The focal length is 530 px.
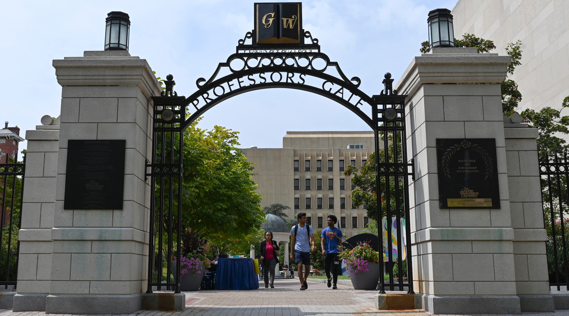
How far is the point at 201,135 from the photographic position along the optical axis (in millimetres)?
21938

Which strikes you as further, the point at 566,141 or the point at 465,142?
the point at 566,141

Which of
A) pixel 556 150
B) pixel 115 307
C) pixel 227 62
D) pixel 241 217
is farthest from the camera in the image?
pixel 241 217

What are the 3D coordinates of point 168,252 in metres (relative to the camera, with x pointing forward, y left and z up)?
(8.40, 1.85, -1.52)

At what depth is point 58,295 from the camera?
25.1 feet

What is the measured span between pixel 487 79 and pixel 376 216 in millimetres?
13436

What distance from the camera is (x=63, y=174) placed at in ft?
26.1

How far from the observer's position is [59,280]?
7.70 metres

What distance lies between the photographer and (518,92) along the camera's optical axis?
17.1 metres

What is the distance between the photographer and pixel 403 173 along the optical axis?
27.7 feet

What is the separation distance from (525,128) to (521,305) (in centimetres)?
275

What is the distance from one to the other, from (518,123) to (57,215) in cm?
738

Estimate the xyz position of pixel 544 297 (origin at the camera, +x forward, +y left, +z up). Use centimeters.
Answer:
(791, -392, -210)

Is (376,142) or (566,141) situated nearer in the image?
(376,142)

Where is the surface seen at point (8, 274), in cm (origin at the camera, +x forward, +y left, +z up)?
(858, 451, -190)

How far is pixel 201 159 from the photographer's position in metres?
16.6

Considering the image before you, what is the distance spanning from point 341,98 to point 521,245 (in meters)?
3.66

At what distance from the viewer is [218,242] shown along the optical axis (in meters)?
29.1

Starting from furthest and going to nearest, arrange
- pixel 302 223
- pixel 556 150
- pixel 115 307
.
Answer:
pixel 556 150 → pixel 302 223 → pixel 115 307

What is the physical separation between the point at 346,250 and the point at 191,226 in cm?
1119

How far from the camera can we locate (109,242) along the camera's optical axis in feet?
25.4

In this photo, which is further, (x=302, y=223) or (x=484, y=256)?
(x=302, y=223)

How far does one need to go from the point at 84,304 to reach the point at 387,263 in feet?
52.6
